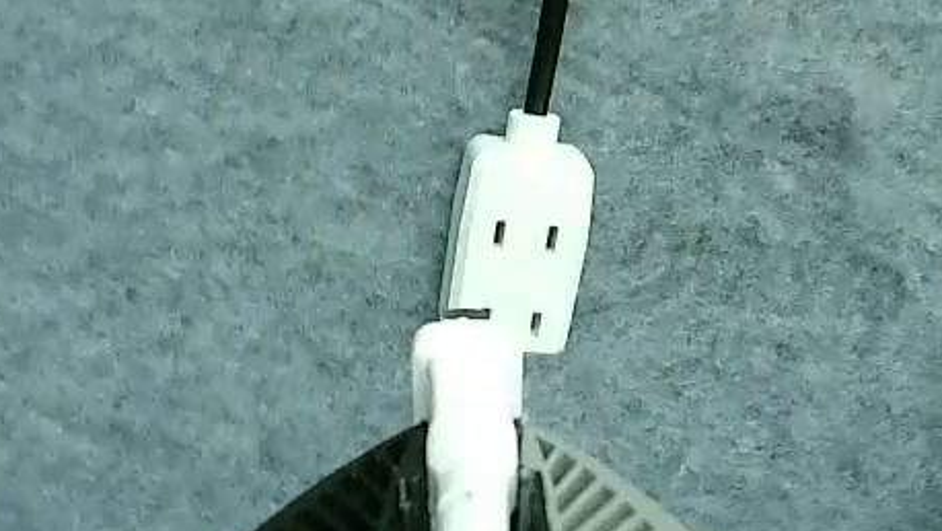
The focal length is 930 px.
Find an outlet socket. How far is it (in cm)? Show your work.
Location: (519, 239)
Opposite edges: (450, 220), (587, 240)
Size in pixels = √((587 − 450)² + (240 − 220)²) = 138 px
Physical size ≈ 3.1 cm
Depth = focal length × physical size ÷ size in pixels = 930 × 3.1 ÷ 138 = 20.9 cm
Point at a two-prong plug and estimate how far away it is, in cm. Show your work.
Location: (467, 472)
Opposite edges: (426, 472), (517, 476)
Size in pixels = √((517 − 426)² + (476 − 472)²) = 91 px
Physical size ≈ 1.2 cm
Depth = focal length × physical size ÷ size in pixels = 930 × 1.2 ÷ 91 = 12.3 cm
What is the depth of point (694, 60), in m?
0.22
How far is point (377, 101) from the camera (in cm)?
21.6
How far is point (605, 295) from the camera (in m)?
0.24
